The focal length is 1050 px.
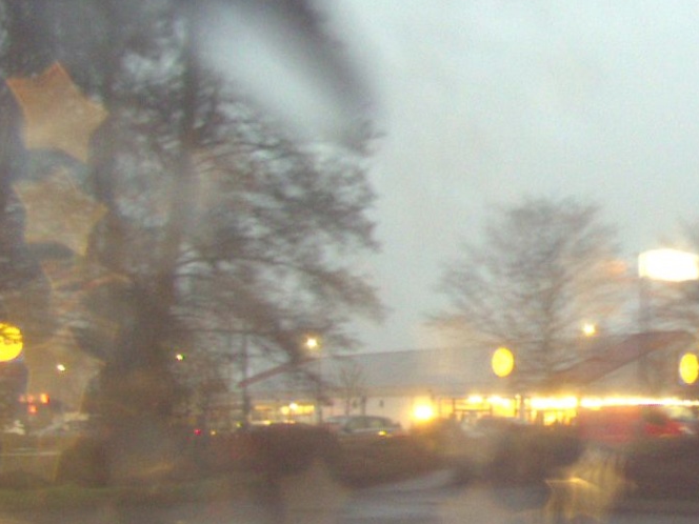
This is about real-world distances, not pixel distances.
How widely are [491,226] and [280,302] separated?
8604 mm

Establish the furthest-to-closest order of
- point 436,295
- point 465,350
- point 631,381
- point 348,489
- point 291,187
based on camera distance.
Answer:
point 465,350 → point 436,295 → point 291,187 → point 348,489 → point 631,381

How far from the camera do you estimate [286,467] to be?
808 inches

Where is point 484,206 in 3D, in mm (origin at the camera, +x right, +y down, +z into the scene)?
(3992, -1579, 30880)

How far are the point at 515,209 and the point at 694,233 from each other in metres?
7.49

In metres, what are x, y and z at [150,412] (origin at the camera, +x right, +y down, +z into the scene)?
(-4.32, 3.29, 24.17)

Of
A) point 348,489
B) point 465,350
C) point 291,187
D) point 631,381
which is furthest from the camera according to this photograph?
point 465,350

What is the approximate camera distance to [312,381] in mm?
26226

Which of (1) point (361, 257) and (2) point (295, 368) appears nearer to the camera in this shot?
(2) point (295, 368)

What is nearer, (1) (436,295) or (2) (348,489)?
(2) (348,489)

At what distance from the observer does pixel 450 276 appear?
28.0m

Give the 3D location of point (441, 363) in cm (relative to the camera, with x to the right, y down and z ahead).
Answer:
(266, 282, 3020)

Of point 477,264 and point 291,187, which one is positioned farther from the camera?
point 477,264

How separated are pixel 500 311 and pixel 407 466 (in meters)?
5.31

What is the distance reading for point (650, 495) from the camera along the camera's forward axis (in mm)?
15057

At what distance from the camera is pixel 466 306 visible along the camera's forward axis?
31.5m

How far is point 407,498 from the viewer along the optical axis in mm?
20039

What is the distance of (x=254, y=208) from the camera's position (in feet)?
76.2

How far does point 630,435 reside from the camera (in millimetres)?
33613

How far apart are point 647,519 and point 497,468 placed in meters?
8.62

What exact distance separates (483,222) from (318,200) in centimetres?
776

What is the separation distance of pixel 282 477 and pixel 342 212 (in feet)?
23.5

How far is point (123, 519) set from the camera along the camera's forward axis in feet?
56.7
